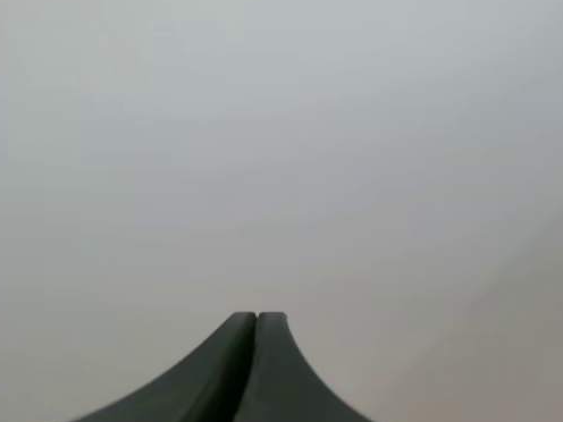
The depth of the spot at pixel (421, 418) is 44.7 cm.
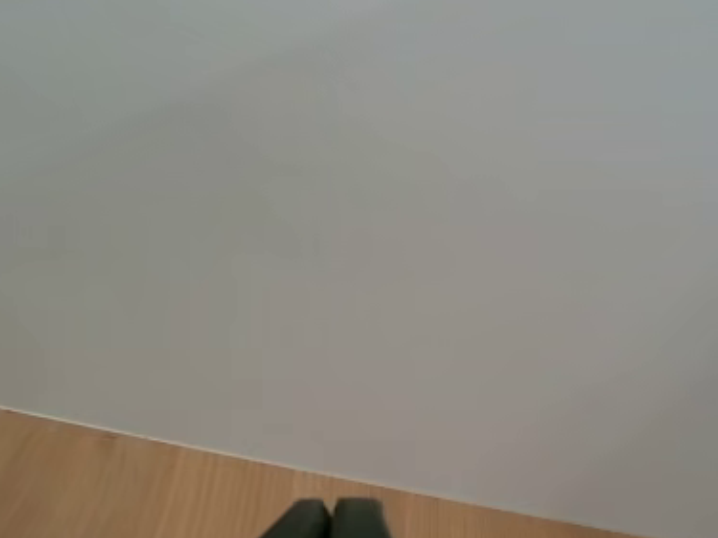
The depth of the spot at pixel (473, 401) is 50.8 cm.
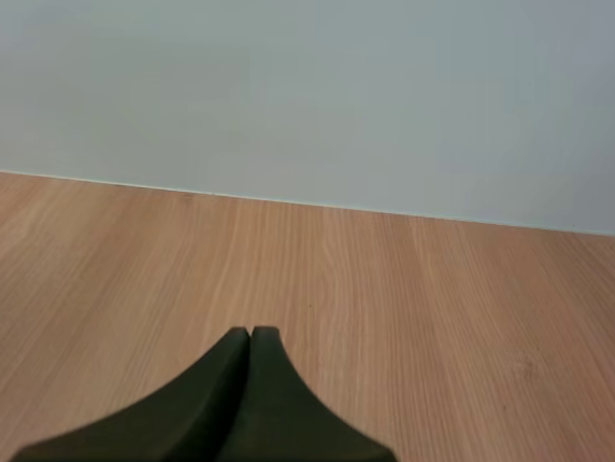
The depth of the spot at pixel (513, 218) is 40.8 cm.
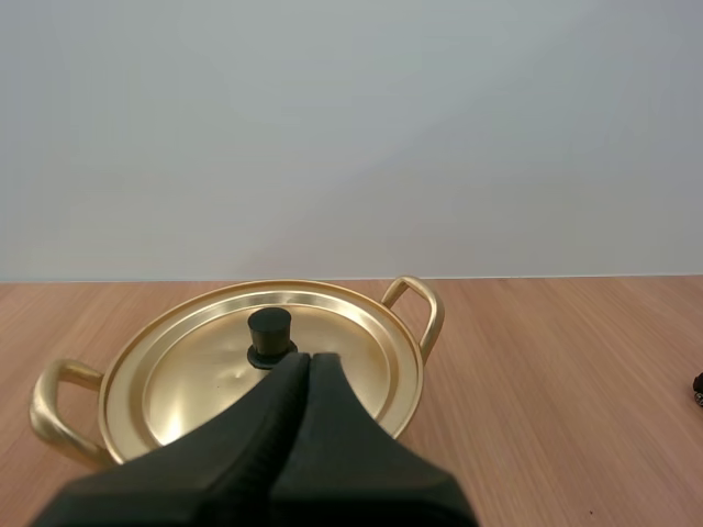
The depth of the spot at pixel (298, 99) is 36.3 cm.
